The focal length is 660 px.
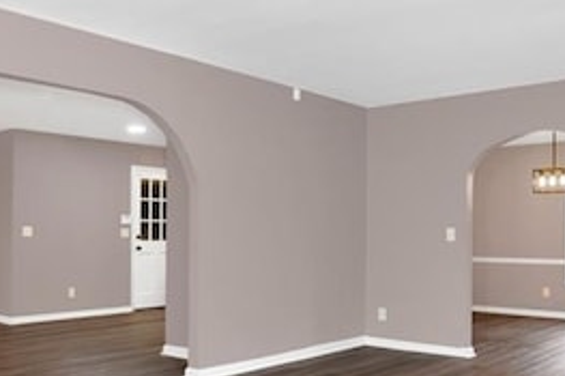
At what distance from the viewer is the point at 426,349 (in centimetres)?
635

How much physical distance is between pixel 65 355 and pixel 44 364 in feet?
1.30

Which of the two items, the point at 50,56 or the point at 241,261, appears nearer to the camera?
the point at 50,56

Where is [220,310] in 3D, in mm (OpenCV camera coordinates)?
(-506, 994, 5191)

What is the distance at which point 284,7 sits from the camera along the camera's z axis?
13.2 ft

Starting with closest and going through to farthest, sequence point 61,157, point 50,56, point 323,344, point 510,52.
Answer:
point 50,56 → point 510,52 → point 323,344 → point 61,157

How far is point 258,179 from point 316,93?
1192 mm

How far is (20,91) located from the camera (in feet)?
20.2

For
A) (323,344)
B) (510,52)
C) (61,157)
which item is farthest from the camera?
(61,157)

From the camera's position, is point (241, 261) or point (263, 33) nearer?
point (263, 33)

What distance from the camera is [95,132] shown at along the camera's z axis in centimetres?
865

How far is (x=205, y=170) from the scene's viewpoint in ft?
16.9

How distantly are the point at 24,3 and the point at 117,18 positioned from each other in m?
0.55

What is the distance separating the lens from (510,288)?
982 cm

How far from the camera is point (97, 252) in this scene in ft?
30.0

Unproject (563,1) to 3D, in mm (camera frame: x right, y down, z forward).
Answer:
(1612, -1057, 3936)

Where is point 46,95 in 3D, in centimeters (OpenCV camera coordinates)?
(-229, -87, 639)

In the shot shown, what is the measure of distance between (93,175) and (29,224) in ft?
3.81

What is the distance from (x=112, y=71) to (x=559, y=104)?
12.3 ft

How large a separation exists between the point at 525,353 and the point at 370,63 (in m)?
3.33

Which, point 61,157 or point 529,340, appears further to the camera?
point 61,157

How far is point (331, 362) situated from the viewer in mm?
5841

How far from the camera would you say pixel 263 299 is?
18.4 ft
